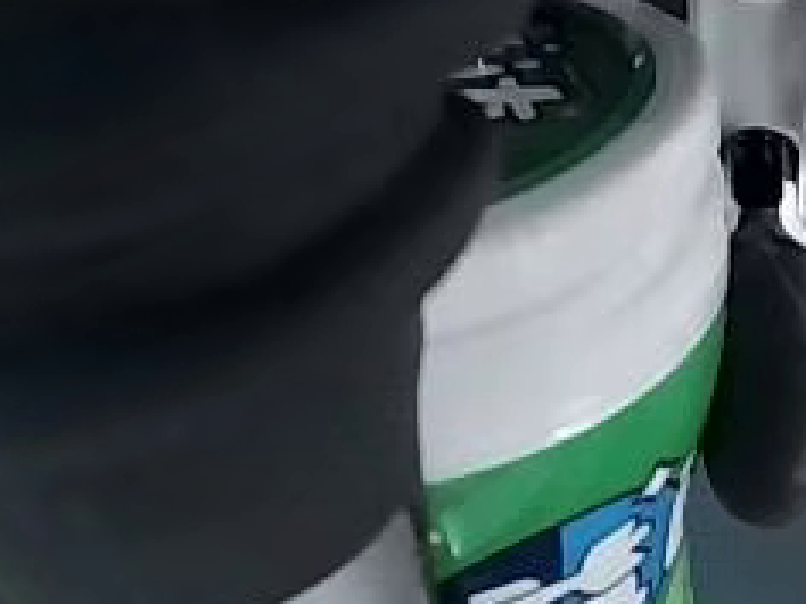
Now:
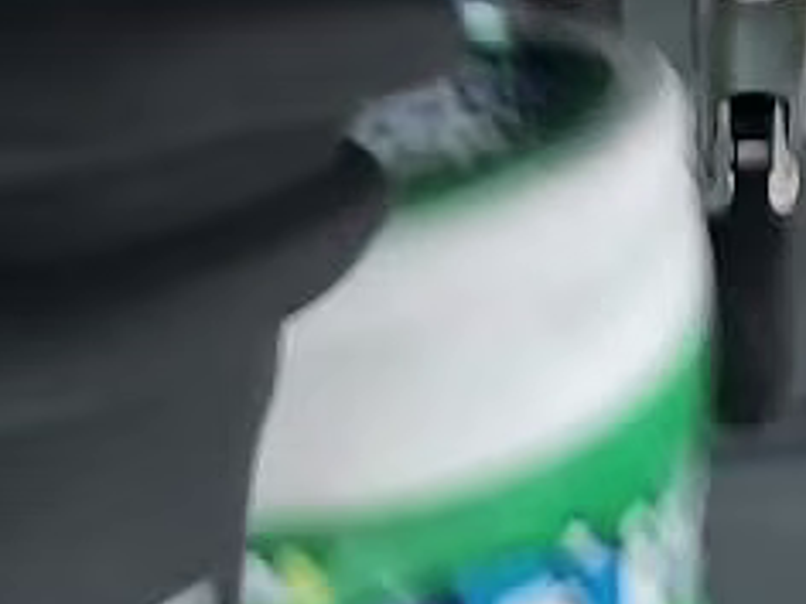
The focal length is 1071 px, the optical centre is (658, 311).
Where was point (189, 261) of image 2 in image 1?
on the gripper
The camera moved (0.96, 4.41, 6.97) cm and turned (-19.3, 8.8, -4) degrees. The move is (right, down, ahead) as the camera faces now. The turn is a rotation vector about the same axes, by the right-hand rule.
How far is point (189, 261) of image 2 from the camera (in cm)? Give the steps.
Match in image 1: it moves with the camera, so can't triangulate
Depth ~ 5.7 cm
